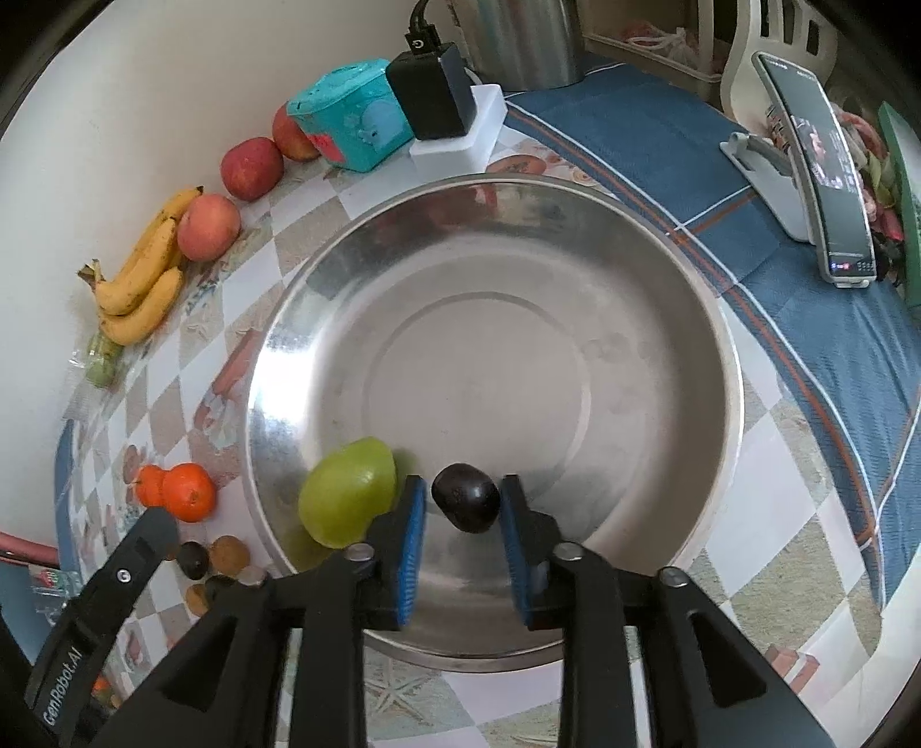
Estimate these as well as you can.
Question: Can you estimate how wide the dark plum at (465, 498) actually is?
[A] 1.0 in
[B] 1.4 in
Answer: A

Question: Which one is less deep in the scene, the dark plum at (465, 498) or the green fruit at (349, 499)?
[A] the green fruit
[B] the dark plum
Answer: B

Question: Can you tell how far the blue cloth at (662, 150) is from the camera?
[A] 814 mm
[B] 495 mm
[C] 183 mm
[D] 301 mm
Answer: C

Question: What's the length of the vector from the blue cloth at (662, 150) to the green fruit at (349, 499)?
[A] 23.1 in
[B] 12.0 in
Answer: B

